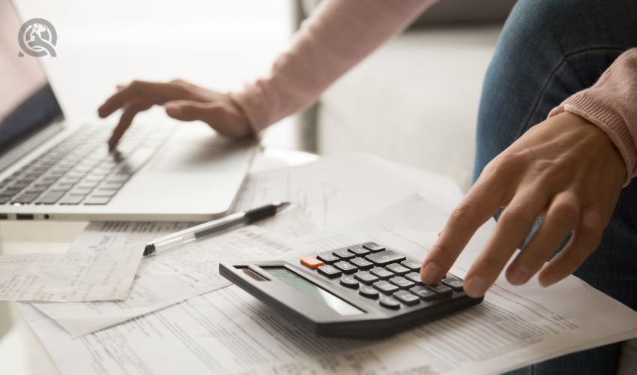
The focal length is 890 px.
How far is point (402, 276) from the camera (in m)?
0.604
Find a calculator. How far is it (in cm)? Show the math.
Location: (351, 292)
Opposite edges: (221, 274), (479, 301)
Size in the image = sqrt((479 - 221)^2 + (301 - 274)^2) = 259 px
Actual size: about 17.1 cm
Depth = focal length * actual size / size in the image = 890 * 17.1 / 259 = 58.8 cm
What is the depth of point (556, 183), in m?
0.584
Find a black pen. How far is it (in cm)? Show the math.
Location: (213, 227)
Opposite edges: (144, 250), (289, 203)
Size in the image = sqrt((289 - 144)^2 + (250 - 203)^2) = 152 px
Actual size: about 12.4 cm
Depth = focal length * actual size / size in the image = 890 * 12.4 / 152 = 72.6 cm
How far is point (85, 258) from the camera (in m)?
0.680
